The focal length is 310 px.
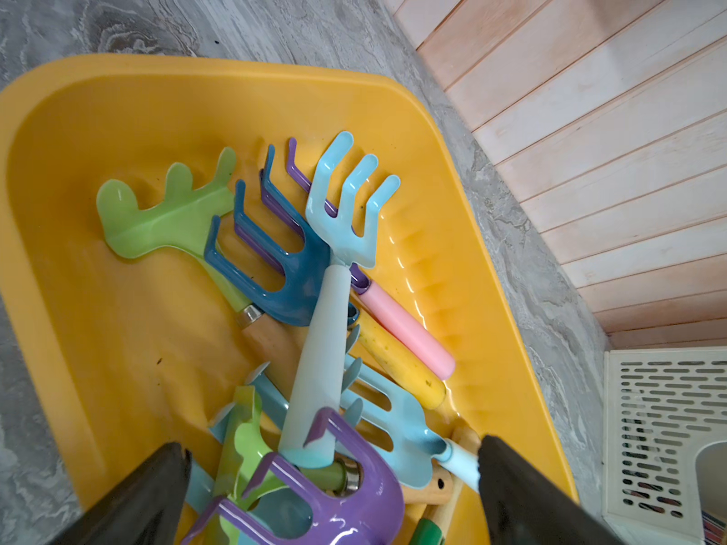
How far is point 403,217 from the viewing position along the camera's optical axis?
266mm

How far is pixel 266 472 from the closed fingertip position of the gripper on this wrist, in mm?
47

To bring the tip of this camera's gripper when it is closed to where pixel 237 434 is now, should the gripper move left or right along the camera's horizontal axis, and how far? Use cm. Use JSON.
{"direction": "left", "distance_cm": 5.1}

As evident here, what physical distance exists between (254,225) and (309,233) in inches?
1.48

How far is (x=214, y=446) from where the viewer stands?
0.151 metres

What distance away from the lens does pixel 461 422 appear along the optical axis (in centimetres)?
27.3

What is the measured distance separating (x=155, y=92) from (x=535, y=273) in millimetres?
481

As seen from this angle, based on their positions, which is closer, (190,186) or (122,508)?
(122,508)

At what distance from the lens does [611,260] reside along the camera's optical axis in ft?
1.808

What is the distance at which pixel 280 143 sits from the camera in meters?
0.195

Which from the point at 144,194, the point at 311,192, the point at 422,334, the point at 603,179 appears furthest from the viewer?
the point at 603,179

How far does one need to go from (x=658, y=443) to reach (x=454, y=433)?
371 mm

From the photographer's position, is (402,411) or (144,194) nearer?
(144,194)

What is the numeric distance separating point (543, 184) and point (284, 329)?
47.7cm

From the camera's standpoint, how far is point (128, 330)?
0.448 feet

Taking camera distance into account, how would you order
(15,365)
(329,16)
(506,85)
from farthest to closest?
(506,85), (329,16), (15,365)

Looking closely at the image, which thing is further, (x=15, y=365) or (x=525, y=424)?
(x=525, y=424)

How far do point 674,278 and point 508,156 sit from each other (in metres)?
0.331

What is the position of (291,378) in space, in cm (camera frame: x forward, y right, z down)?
(16.8, -4.1, 5.6)

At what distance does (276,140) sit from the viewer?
7.49 inches

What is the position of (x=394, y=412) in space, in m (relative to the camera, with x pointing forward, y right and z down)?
(0.210, 0.020, 0.089)

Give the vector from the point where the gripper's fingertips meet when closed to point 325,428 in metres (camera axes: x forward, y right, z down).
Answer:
(0.036, -0.007, 0.011)

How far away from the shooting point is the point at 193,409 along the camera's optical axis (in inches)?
5.84

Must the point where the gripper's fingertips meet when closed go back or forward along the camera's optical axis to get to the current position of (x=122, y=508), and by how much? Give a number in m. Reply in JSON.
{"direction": "back", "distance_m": 0.032}

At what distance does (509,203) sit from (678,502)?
1.267 ft

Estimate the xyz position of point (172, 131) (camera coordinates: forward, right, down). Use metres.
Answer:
(0.139, -0.092, -0.064)

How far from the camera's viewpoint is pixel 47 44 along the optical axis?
0.139m
